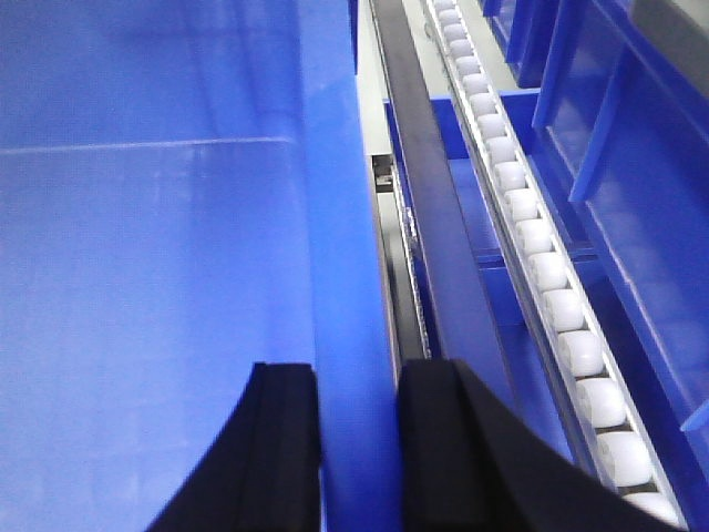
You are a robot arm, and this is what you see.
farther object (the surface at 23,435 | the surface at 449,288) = the surface at 449,288
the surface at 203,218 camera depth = 30.5 cm
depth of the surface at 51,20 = 26.4 cm
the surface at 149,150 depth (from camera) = 32.4 cm
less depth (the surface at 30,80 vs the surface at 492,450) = the surface at 492,450
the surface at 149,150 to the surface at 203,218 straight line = 5.9 cm
